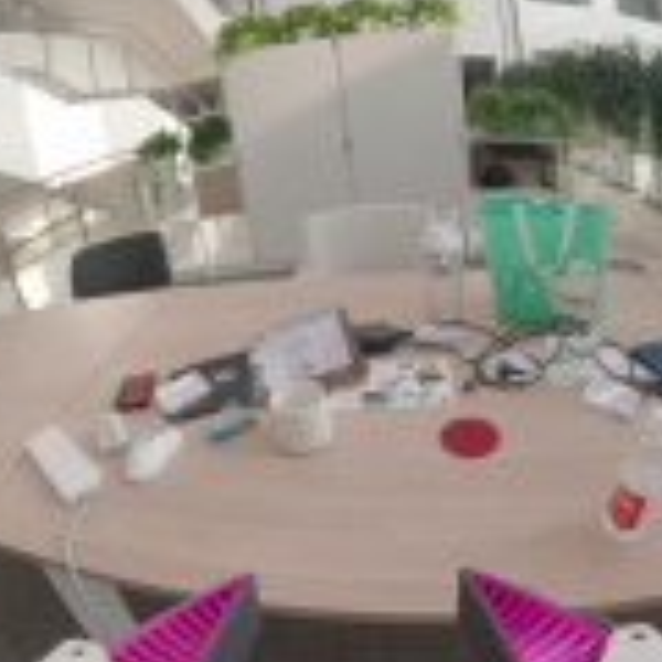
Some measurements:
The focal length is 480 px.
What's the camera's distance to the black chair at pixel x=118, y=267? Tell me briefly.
Close to 1.77 m.
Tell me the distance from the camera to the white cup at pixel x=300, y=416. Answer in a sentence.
The depth is 0.65 m.
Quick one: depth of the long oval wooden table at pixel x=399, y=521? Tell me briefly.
About 0.54 m from the camera.
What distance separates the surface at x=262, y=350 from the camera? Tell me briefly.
Estimated at 0.95 m.
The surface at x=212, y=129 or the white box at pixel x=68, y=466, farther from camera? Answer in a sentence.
The surface at x=212, y=129, it's more distant.
